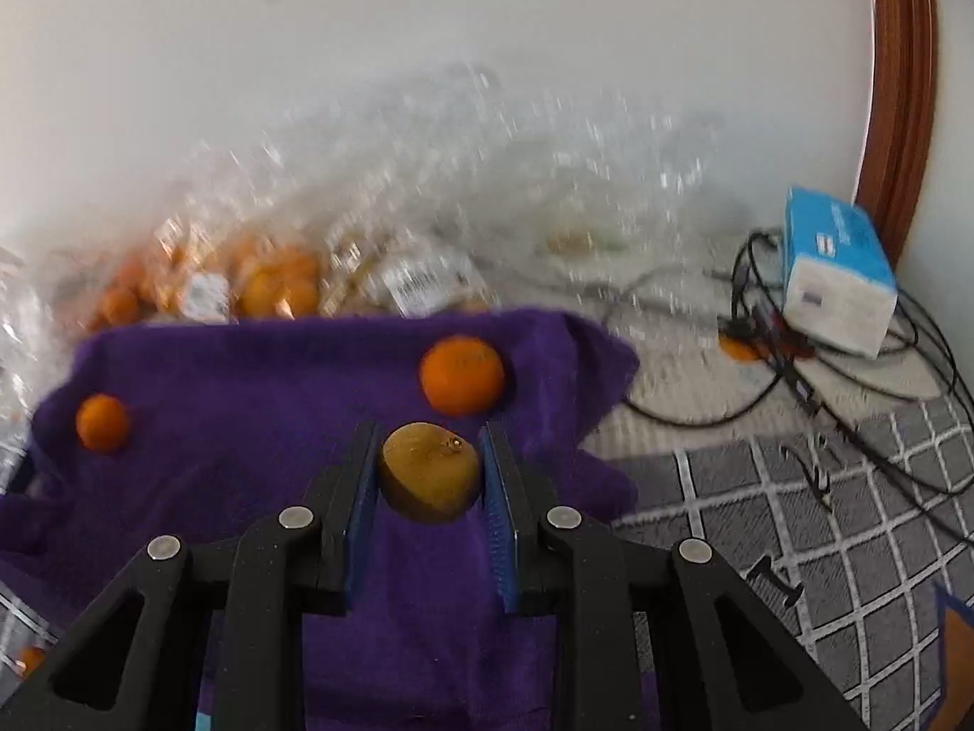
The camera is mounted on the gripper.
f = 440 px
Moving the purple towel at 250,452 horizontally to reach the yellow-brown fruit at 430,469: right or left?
Right

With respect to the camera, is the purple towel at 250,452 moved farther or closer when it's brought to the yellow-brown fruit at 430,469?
Closer

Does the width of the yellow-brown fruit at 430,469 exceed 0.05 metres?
No

